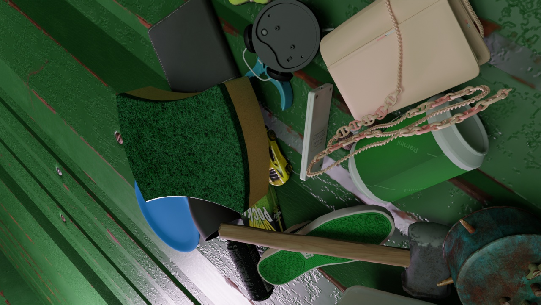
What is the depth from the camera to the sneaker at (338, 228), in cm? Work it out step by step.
Opposite edges: (257, 265), (394, 222)
Real size parallel to the image plane ≈ 22.4 cm
Size in pixels = √((394 - 257)² + (265 - 222)²) = 144 px
Focal length ≈ 390 px
Distance = focal length × real size / size in pixels = 390 × 22.4 / 144 = 60.7 cm
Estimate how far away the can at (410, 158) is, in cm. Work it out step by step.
Opposite edges: (355, 184), (487, 135)
Real size parallel to the image plane ≈ 16.3 cm
Size in pixels = √((487 - 355)² + (184 - 135)²) = 141 px
Distance = focal length × real size / size in pixels = 390 × 16.3 / 141 = 45.1 cm
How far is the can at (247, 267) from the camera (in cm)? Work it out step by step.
Opposite edges: (235, 241), (262, 301)
Real size parallel to the image plane ≈ 12.9 cm
Size in pixels = √((262 - 235)² + (301 - 241)²) = 66 px
Distance = focal length × real size / size in pixels = 390 × 12.9 / 66 = 76.2 cm
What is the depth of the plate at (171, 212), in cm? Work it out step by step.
Opposite edges: (135, 182), (194, 249)
Real size parallel to the image plane ≈ 20.8 cm
Size in pixels = √((194 - 135)² + (249 - 182)²) = 89 px
Distance = focal length × real size / size in pixels = 390 × 20.8 / 89 = 91.1 cm
